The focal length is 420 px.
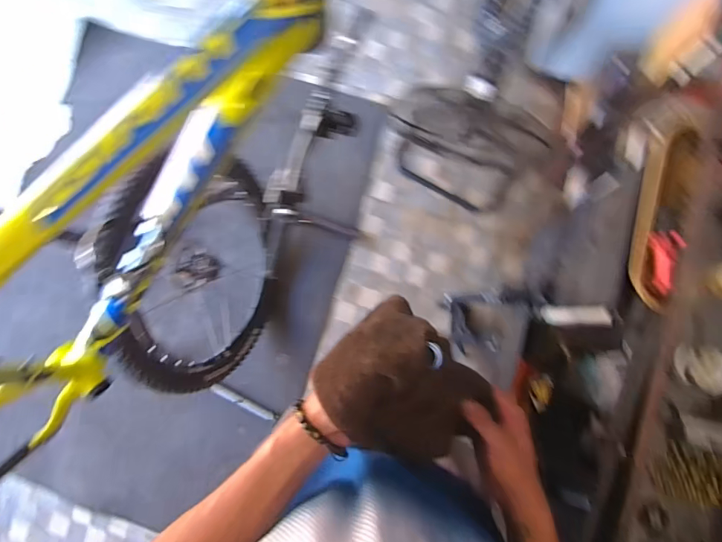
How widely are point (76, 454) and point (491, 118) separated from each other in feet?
6.030

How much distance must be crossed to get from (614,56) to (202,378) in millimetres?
1589

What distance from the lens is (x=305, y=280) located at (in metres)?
1.514

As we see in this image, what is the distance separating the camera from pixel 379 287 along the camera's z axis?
153.7 cm

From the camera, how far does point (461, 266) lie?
1614 mm

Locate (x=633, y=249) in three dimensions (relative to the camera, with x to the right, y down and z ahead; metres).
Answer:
(0.489, -0.039, 0.758)

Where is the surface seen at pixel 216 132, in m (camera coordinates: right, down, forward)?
(-0.175, -0.167, 0.510)

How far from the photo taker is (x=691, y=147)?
715 millimetres

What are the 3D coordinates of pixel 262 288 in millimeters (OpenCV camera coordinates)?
(-343, 61, 1464)

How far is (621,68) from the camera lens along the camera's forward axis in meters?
1.293

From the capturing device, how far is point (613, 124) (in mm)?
1357

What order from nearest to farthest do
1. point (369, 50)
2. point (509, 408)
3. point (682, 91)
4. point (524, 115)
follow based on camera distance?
point (509, 408)
point (682, 91)
point (524, 115)
point (369, 50)

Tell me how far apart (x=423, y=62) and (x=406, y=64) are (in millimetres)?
120

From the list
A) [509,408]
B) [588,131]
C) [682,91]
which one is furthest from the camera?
[588,131]

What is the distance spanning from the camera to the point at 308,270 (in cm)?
151.0

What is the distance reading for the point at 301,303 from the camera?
152.4 centimetres

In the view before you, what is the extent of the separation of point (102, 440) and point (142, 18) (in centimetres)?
180.7

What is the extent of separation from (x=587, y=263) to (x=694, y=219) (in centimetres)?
37.6

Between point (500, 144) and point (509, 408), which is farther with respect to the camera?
point (500, 144)

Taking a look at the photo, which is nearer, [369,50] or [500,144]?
[500,144]

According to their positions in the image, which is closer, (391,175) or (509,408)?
(509,408)

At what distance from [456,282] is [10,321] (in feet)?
5.906

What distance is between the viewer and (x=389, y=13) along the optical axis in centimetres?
175.3
